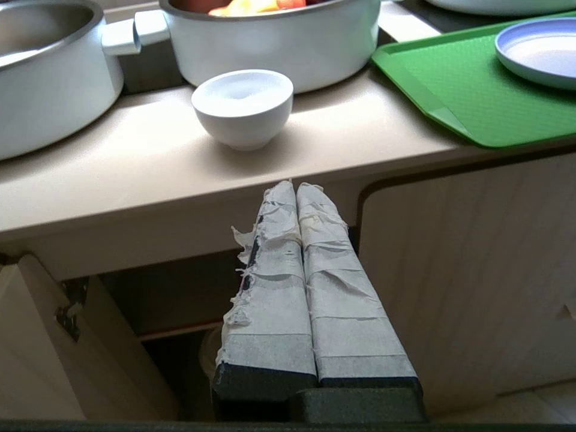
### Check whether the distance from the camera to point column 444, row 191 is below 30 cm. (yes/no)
no

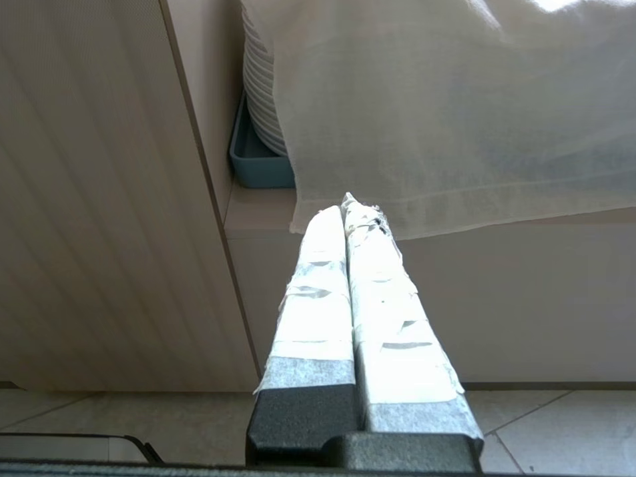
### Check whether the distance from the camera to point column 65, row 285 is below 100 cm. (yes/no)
yes

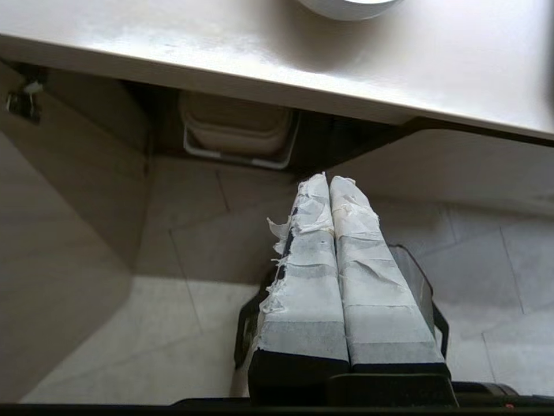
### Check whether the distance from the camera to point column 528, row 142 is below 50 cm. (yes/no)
yes

